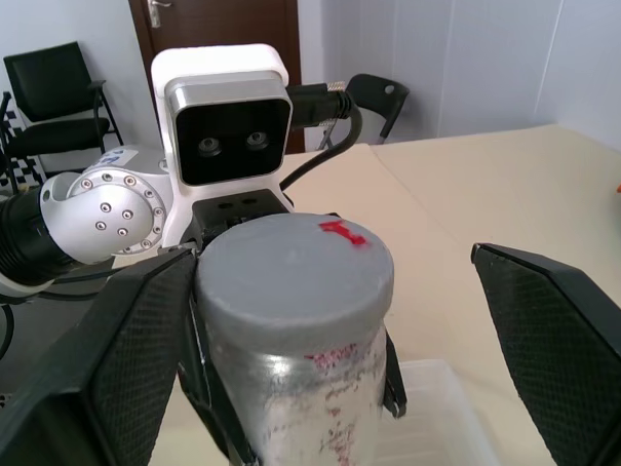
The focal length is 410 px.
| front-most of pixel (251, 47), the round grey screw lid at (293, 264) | the round grey screw lid at (293, 264) |
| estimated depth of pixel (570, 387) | 6.8 cm |
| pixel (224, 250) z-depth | 10.6 cm |
